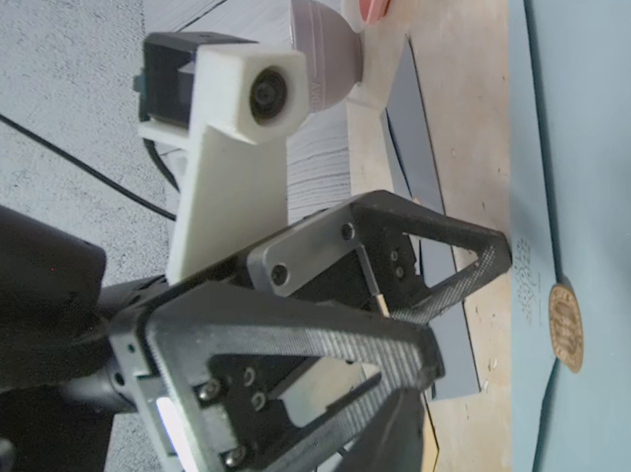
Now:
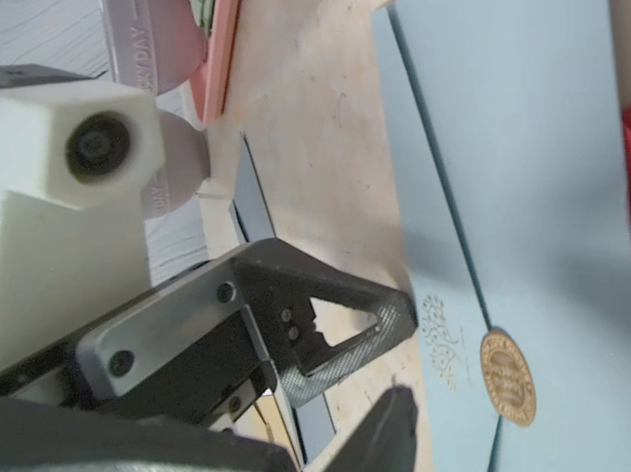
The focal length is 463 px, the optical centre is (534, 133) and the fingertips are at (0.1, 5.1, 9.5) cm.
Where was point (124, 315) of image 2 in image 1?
[278, 238]
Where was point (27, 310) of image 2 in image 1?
[214, 226]
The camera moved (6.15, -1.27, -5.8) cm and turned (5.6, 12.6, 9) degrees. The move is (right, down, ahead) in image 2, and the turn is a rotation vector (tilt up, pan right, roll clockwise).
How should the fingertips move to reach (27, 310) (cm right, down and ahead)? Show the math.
Match in image 1: (214, 226)
Lens distortion: small, but non-square pixels can throw off triangulation
Estimated depth ≈ 12.7 cm
Right of the camera ≈ -13.9 cm
Down from the camera ≈ 4.5 cm
From the fingertips = (right, down, depth) − fingertips = (-13.9, 4.5, 12.7) − (0.1, 5.1, 9.5) = (-14.0, -0.6, 3.2) cm
Between the fingers? no
